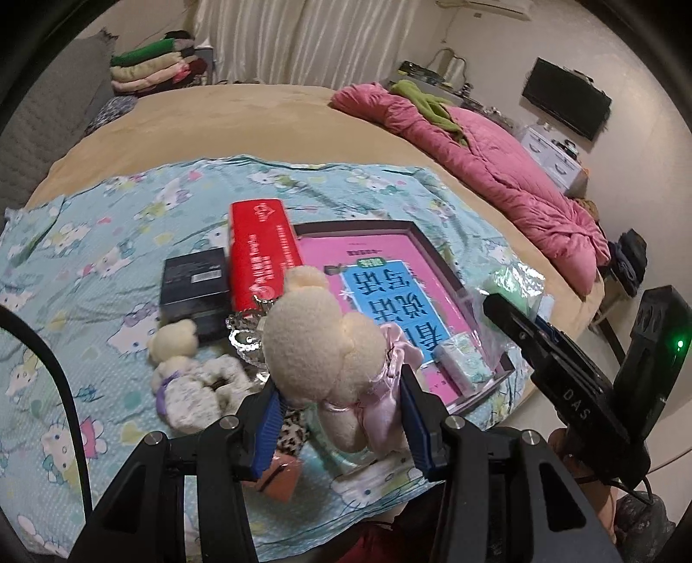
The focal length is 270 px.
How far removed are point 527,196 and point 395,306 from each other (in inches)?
26.74

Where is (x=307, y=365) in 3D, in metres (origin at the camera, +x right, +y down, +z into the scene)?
(-0.013, 0.023, 0.094)

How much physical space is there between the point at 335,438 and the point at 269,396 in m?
0.036

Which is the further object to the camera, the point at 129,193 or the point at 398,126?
the point at 398,126

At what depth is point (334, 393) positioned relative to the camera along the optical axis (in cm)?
9.9

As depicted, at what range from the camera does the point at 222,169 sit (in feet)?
1.539

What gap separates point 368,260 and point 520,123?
2.516 metres

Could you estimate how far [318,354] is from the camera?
9.5 centimetres

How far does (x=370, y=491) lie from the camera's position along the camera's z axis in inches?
8.46

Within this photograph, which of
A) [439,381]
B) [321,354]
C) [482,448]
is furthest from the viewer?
[439,381]

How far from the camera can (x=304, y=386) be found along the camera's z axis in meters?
0.094

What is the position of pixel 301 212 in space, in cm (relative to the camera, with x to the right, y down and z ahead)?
(-7.3, -15.7, 44.1)

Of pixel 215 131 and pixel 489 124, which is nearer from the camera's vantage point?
pixel 215 131

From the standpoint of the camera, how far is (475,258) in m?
0.479

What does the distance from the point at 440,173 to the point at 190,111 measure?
94.7 centimetres

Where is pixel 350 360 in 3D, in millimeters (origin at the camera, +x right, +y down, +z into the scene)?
(2, 22, 99)

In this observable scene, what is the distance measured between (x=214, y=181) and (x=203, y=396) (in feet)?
1.424

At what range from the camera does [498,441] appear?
66mm

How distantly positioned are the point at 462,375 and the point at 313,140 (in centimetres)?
70.2

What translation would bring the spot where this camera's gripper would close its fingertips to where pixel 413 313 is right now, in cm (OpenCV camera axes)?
(9.5, -2.0, 22.2)

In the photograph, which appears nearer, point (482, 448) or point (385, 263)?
point (482, 448)

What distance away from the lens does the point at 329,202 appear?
0.473 metres

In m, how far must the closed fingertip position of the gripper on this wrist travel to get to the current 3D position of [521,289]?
0.142

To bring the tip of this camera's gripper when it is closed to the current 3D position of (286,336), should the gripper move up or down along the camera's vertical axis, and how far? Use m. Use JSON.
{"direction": "up", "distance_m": 0.022}

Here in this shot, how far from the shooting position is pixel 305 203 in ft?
1.514

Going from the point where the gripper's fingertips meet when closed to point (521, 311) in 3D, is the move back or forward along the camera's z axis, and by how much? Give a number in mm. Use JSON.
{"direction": "forward", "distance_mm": 31}

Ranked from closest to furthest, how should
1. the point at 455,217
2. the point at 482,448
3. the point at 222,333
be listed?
the point at 482,448 < the point at 222,333 < the point at 455,217
